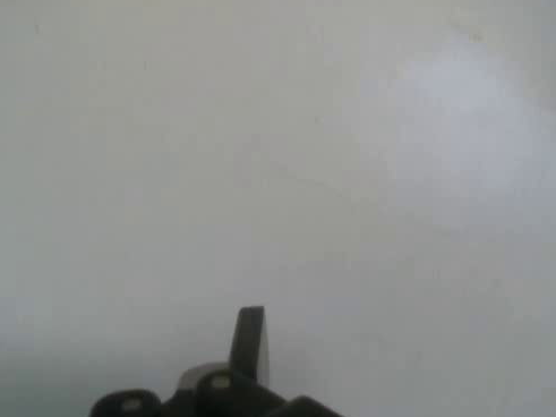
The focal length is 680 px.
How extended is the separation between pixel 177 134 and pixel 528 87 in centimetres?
20.9

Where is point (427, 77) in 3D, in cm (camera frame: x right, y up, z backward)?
(8.8, 7.7, -40.1)

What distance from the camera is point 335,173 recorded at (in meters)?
0.40

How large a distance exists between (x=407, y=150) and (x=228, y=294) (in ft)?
0.44

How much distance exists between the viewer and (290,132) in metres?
0.39

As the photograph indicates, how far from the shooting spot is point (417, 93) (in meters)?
0.40

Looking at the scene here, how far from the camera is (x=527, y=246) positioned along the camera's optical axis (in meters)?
0.41

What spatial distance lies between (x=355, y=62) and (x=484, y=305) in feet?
0.54

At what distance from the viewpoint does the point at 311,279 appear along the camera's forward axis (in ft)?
1.30

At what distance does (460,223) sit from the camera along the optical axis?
1.336 feet

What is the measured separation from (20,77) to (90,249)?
10.0cm

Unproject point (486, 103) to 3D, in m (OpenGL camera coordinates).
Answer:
(0.124, 0.062, -0.406)

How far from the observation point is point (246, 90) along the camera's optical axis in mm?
387

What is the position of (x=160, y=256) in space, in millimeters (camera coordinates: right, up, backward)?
(-66, -27, -384)

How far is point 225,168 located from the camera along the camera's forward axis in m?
0.39

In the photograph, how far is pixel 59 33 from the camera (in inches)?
14.75

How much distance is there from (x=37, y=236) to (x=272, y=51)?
16.5 centimetres

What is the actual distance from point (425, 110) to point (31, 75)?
8.72 inches
